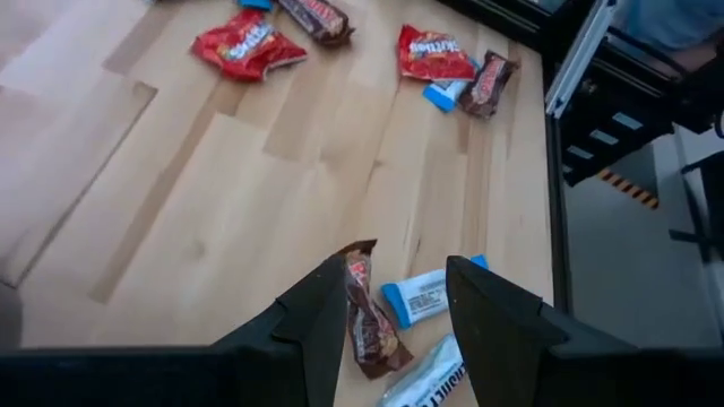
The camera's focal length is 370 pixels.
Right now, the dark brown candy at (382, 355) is 145 mm from the gripper tips.
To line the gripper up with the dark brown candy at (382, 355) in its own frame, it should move 1 mm to the right and 114 mm down.
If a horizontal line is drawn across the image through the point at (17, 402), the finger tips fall above it.
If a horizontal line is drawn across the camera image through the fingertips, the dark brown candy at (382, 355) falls below it.
